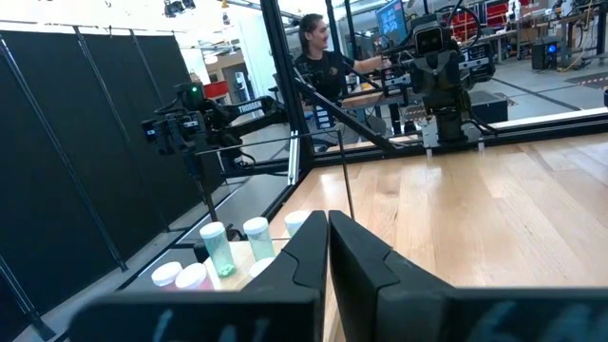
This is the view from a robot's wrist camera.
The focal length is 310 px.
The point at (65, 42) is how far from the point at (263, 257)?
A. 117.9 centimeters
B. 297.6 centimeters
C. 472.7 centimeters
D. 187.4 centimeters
B
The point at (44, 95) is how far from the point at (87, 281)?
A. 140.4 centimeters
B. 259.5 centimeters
A
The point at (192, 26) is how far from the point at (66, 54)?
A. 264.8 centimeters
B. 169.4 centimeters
B
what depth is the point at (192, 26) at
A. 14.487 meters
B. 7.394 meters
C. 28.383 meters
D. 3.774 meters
D
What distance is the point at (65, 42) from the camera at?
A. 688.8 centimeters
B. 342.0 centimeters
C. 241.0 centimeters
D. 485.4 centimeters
C
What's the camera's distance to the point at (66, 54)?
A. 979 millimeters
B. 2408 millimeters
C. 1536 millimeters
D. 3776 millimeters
B
